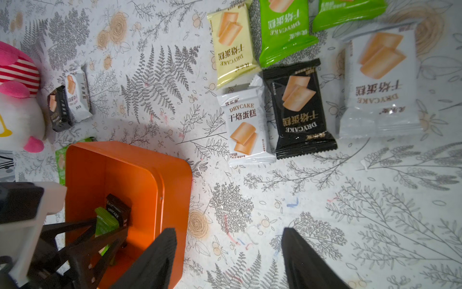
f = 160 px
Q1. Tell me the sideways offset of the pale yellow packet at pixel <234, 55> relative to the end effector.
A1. Laterally, the pale yellow packet at pixel <234, 55> lies away from the gripper tips by 0.2 inches right.

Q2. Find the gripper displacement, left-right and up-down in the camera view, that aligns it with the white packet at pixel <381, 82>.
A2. The sideways and vertical offset from the gripper's axis to the white packet at pixel <381, 82> is 4.8 inches right and 2.8 inches up.

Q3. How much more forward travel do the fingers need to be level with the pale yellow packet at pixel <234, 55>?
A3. In the pointing direction, the distance still to close between the jaws and the pale yellow packet at pixel <234, 55> is 5.4 inches.

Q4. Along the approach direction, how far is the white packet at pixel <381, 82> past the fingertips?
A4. The axial distance from the jaws to the white packet at pixel <381, 82> is 3.0 inches.

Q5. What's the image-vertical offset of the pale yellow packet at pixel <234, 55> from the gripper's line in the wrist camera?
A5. The vertical component of the pale yellow packet at pixel <234, 55>'s offset from the gripper axis, in the wrist image, is 3.5 inches up.

